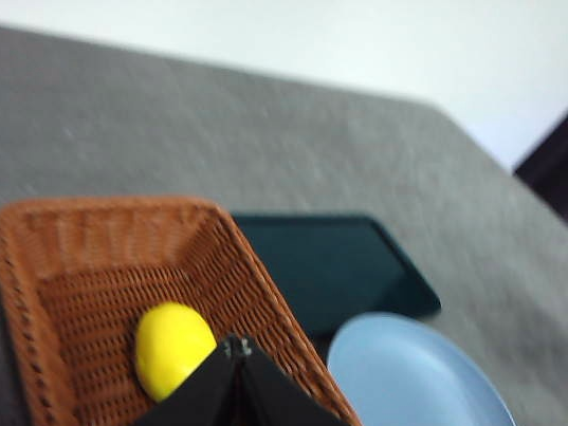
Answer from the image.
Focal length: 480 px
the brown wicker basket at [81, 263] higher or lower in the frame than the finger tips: higher
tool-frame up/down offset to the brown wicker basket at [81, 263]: down: 2.8 inches
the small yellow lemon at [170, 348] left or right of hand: left
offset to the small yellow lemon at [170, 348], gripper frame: left: 1.7 inches, then down: 3.7 inches, then forward: 6.1 inches
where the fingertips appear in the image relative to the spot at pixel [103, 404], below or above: above
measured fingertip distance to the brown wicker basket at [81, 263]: 11.2 inches
